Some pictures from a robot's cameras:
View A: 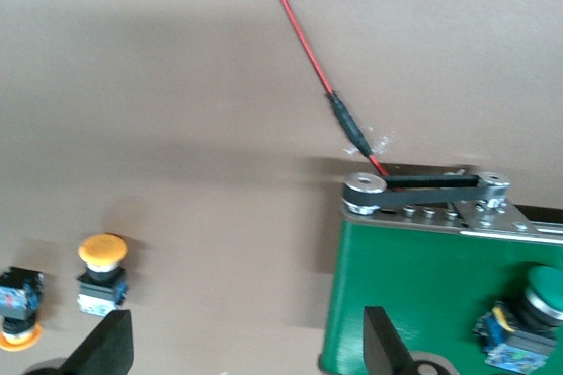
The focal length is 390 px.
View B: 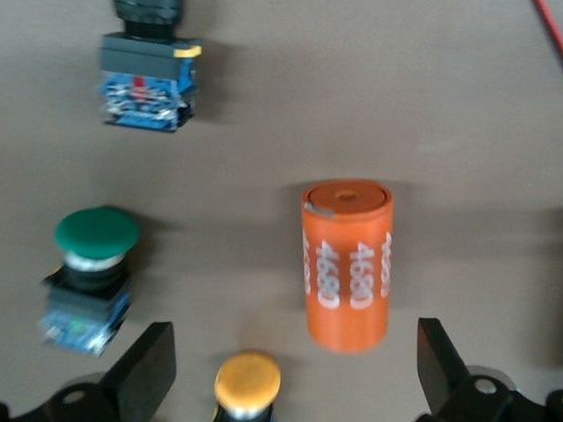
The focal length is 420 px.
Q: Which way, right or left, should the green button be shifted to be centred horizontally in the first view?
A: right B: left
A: B
